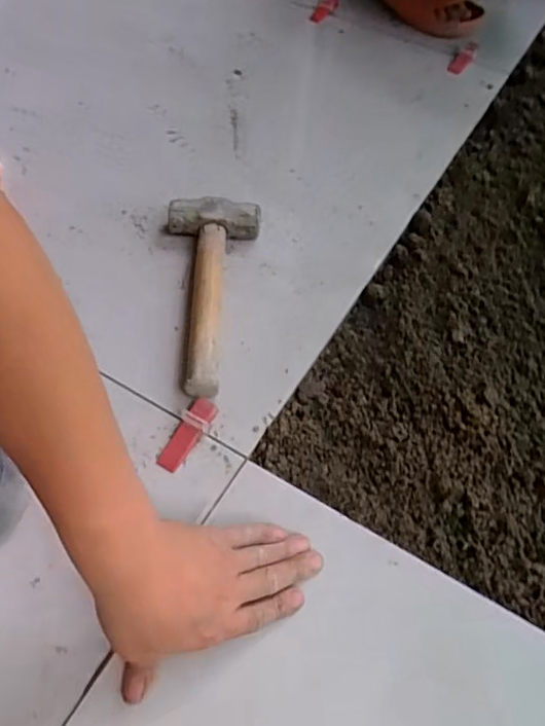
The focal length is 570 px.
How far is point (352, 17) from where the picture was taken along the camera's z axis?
993 mm

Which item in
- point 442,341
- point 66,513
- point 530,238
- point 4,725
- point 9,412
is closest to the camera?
point 9,412

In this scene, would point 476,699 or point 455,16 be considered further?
point 455,16

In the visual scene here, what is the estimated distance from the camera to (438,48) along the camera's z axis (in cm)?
93.0

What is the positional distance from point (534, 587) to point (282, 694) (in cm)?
21.9

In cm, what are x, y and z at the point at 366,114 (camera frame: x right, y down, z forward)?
(13.2, -34.8, 80.1)

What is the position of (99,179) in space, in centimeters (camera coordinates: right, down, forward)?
(-22.3, -23.6, 73.6)

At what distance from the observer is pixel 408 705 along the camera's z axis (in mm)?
427

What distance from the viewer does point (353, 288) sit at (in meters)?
0.65

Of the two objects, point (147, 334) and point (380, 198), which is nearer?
point (147, 334)

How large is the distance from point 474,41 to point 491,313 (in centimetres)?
58.0

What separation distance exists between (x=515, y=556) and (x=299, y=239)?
0.41 meters

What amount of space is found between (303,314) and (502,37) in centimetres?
67.4

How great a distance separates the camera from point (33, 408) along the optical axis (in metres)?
0.29

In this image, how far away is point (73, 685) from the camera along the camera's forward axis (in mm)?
416

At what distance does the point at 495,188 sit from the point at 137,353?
1.672 ft

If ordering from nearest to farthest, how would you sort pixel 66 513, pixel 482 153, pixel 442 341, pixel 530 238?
pixel 66 513, pixel 442 341, pixel 530 238, pixel 482 153

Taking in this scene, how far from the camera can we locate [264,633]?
1.475 feet

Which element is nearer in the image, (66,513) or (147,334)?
(66,513)

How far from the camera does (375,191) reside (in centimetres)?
72.1

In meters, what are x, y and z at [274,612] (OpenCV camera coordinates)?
(0.001, 0.189, 0.433)

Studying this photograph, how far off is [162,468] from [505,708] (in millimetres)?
329

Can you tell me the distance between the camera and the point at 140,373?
0.57m
